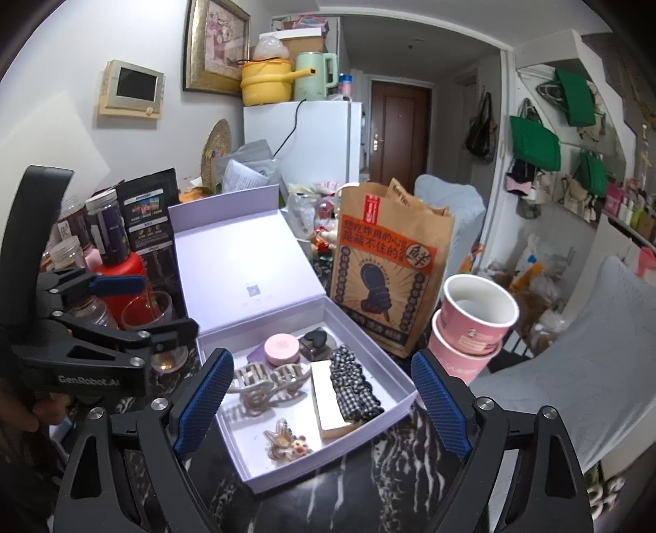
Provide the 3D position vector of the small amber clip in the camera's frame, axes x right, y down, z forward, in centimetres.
(-4.1, 17.7, 23.2)
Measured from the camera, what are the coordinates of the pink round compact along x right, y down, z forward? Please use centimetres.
(-5.8, 9.4, 34.0)
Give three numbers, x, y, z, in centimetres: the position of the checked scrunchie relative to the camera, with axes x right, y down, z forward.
(3.7, 12.2, 26.7)
